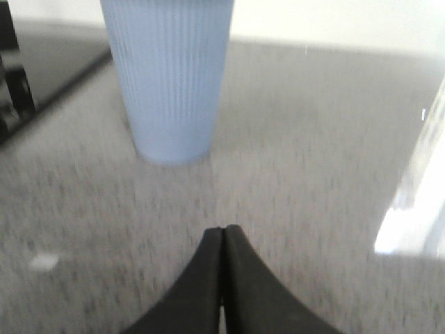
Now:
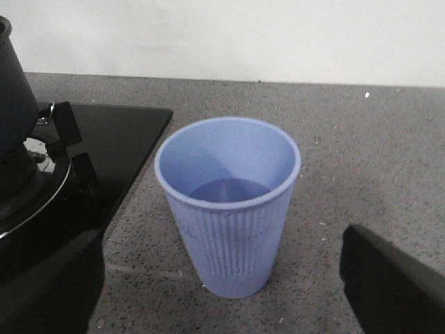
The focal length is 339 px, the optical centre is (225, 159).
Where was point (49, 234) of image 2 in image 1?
out of view
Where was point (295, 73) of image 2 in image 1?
[241, 31]
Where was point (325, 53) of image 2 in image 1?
[269, 11]
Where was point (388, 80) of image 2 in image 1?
[324, 43]
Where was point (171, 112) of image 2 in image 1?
hidden
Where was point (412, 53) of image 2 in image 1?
[345, 16]
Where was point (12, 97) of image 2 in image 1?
out of view
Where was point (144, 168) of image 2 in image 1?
[84, 80]
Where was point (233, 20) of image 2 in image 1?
out of view
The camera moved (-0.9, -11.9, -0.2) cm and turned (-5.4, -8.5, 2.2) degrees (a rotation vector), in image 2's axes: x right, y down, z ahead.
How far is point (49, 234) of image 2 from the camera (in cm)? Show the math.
Match in image 1: out of view, so can't triangulate
Depth ≈ 29.1 cm
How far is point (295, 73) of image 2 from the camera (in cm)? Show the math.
Match in image 1: (241, 31)
Lens distortion: small
Corrected for the turn = (241, 31) rotated by (5.4, 8.5, -2.2) degrees = (288, -11)
Disparity in y = -11 − 73 = -84 px
Pixels from centre = -11 − 159 = -170 px
Depth = (focal length × move down − pixels from centre × move ahead) ÷ disparity = (339 × (-11.9) − (-170) × (-0.2)) ÷ (-84) = (-4034.1 − 34) ÷ (-84) = -4068.1 ÷ (-84) = 48.4 cm
